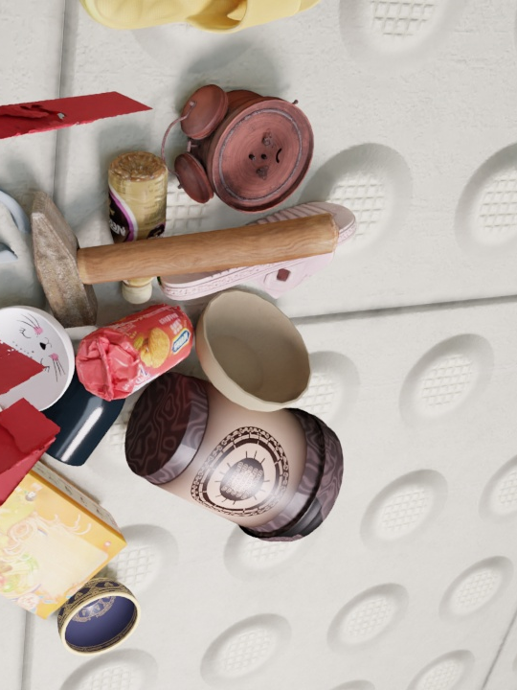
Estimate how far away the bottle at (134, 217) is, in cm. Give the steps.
Edge pixels: (138, 150), (138, 304)
True size ~ 16.1 cm
Size in pixels = 304 - 150 = 154 px
Focal length ~ 880 px
Depth = focal length * true size / size in pixels = 880 * 16.1 / 154 = 92.0 cm
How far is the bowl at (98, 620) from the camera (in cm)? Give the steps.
Edge pixels: (67, 647), (128, 588)
True size ~ 11.4 cm
Size in pixels = sqrt((128 - 67)**2 + (647 - 588)**2) = 85 px
Depth = focal length * true size / size in pixels = 880 * 11.4 / 85 = 118.0 cm
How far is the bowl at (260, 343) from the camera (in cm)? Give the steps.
Edge pixels: (253, 293), (253, 410)
True size ~ 13.6 cm
Size in pixels = 410 - 293 = 117 px
Depth = focal length * true size / size in pixels = 880 * 13.6 / 117 = 102.3 cm
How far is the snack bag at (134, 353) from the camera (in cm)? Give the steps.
Edge pixels: (78, 381), (187, 316)
True size ~ 13.7 cm
Size in pixels = sqrt((187 - 78)**2 + (381 - 316)**2) = 127 px
Depth = focal length * true size / size in pixels = 880 * 13.7 / 127 = 94.9 cm
